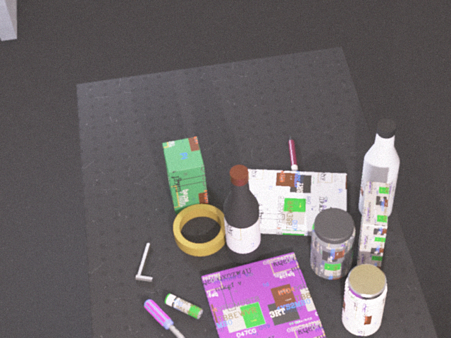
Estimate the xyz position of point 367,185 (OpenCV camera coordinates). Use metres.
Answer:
(0.231, 0.027, 1.456)

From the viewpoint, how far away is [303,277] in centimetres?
154.2

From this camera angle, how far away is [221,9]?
2.921m

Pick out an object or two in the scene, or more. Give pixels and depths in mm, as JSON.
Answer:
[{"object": "box", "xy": [373, 224], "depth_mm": 1409}, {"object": "book", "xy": [295, 198], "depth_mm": 1648}]

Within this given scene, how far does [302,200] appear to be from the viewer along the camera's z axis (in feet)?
5.399

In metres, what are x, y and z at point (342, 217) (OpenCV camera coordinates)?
(0.193, 0.081, 1.482)

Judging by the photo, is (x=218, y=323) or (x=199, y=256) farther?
(x=199, y=256)

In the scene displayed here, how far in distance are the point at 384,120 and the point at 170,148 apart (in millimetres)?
381

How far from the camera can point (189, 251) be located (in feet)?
5.232

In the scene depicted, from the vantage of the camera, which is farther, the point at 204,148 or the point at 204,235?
the point at 204,148

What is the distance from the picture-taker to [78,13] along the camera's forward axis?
2.943 metres

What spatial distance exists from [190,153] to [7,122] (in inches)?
48.63

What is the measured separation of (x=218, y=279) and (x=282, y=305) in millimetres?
121

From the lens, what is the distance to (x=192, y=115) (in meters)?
1.807

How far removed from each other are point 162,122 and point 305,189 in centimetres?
33.4

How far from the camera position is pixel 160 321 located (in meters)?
1.508

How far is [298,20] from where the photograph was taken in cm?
287.2

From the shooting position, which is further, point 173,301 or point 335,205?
point 335,205
